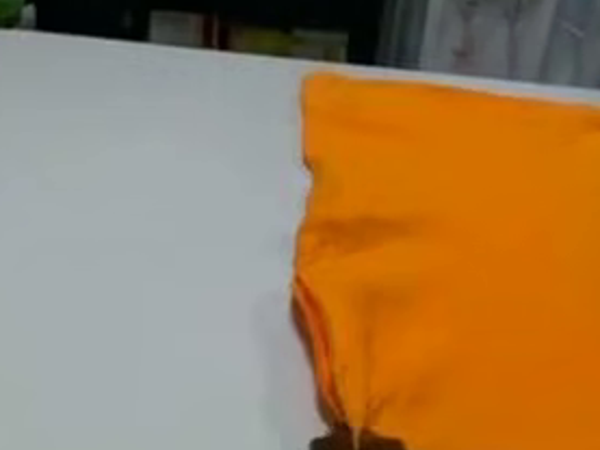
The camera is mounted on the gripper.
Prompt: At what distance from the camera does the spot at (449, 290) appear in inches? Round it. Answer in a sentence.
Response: The estimated depth of the spot at (449, 290) from the camera is 12 in.

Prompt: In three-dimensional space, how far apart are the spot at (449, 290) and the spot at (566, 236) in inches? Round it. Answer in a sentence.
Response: From the spot at (449, 290) to the spot at (566, 236) it is 4 in.

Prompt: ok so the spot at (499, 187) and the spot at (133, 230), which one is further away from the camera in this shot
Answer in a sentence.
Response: From the camera's viewpoint, the farther of the spot at (499, 187) and the spot at (133, 230) is the spot at (499, 187).

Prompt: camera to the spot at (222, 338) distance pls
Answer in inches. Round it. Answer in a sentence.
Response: Measured from the camera, the spot at (222, 338) is 11 in away.

